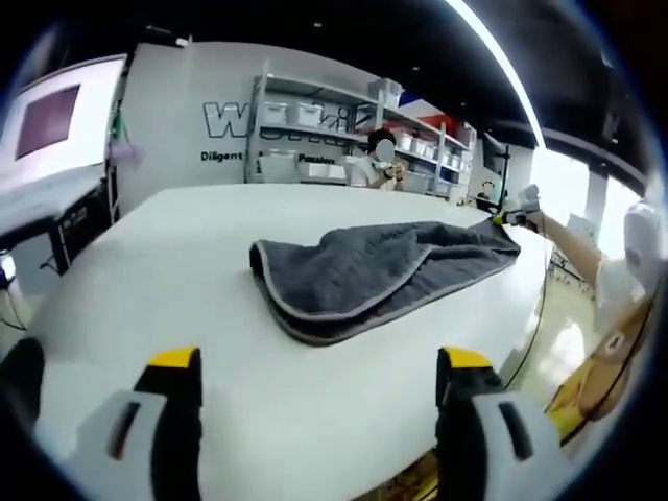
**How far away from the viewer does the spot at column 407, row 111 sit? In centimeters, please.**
336.4 centimeters

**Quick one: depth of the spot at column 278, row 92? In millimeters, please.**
2189 millimeters

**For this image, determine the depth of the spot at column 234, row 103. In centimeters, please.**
203.4 centimeters

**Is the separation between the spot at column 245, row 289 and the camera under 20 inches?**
Yes

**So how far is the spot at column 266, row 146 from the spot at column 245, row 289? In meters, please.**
2.712 meters

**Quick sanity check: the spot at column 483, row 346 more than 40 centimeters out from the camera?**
No

